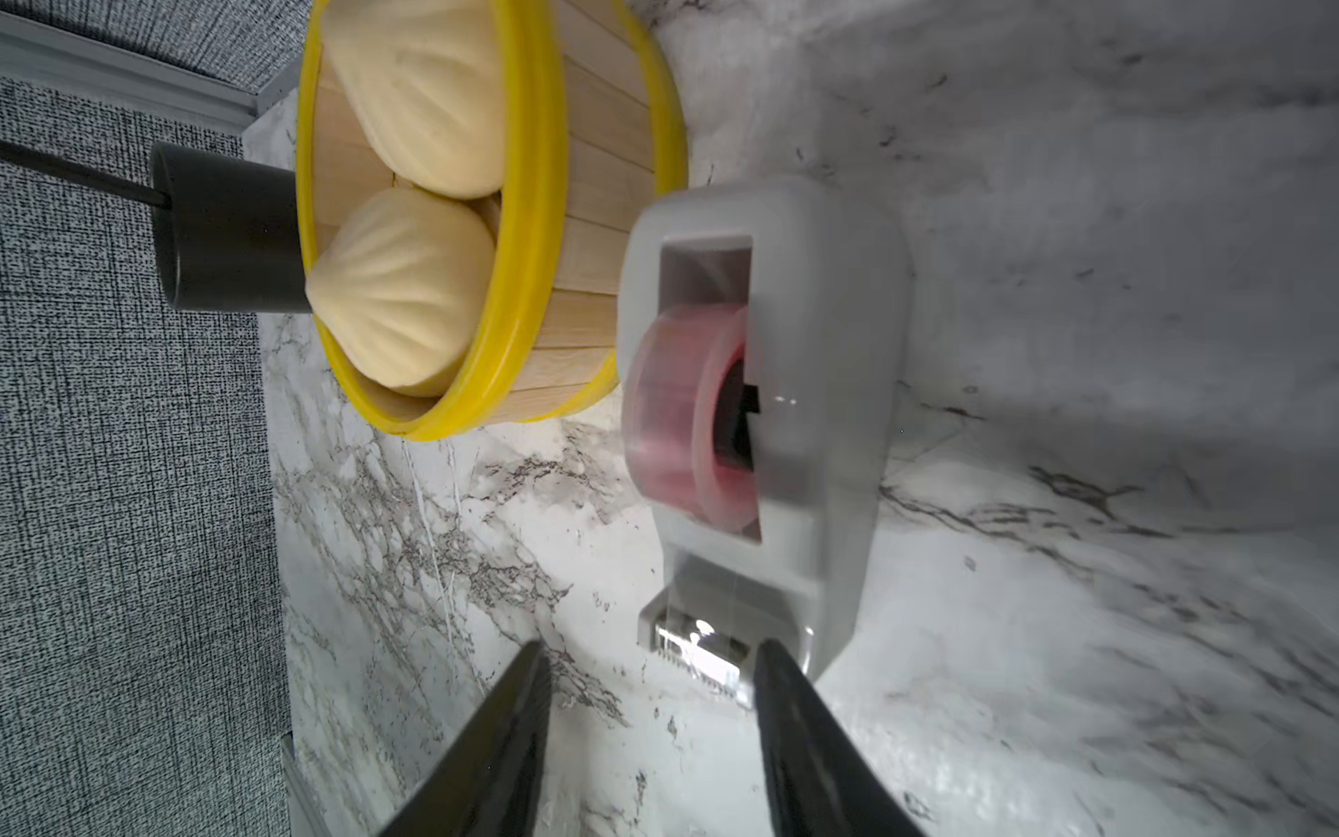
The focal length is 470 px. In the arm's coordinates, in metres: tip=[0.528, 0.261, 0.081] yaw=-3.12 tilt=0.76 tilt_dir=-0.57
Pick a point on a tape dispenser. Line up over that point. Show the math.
Tape dispenser: pixel (834, 363)
Spot straight below the gripper: (724, 619)
Gap right in the image ≈ 0.027 m
Gap up in the image ≈ 0.059 m
Image right, in the arm's axes = (cos(yaw), sin(yaw)) = (cos(-3.12), sin(-3.12)) = (-1.000, -0.022)
Image up, in the arm's axes = (-sin(yaw), cos(yaw)) = (0.022, -1.000)
Move = gap right × image right + gap up × image up = 0.027 × (-1.000, -0.022) + 0.059 × (0.022, -1.000) = (-0.026, -0.060) m
Goal = tip + move = (0.528, 0.261) + (-0.026, -0.060) = (0.502, 0.201) m
Length of the move = √((-0.026)² + (-0.060)²) = 0.065 m
Lined up to begin with (within 0.02 m)? 0.065 ≥ 0.02, so no
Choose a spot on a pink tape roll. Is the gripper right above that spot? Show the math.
Pink tape roll: pixel (681, 413)
Spot straight below the gripper: (724, 619)
Gap right in the image ≈ 0.004 m
Gap up in the image ≈ 0.050 m
Image right, in the arm's axes = (cos(yaw), sin(yaw)) = (cos(-3.12), sin(-3.12)) = (-1.000, -0.022)
Image up, in the arm's axes = (-sin(yaw), cos(yaw)) = (0.022, -1.000)
Move = gap right × image right + gap up × image up = 0.004 × (-1.000, -0.022) + 0.050 × (0.022, -1.000) = (-0.003, -0.050) m
Goal = tip + move = (0.528, 0.261) + (-0.003, -0.050) = (0.525, 0.211) m
Length of the move = √((-0.003)² + (-0.050)²) = 0.050 m
Lined up (within 0.02 m)? 0.050 ≥ 0.02, so no
